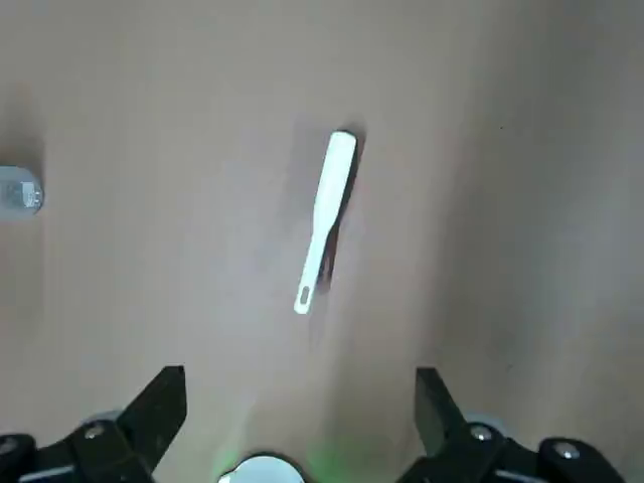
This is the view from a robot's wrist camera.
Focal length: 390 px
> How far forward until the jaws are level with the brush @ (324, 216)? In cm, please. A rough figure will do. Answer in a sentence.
Ignoring sideways offset, the brush @ (324, 216) is ahead of the fingertips along the tool axis by 44 cm.
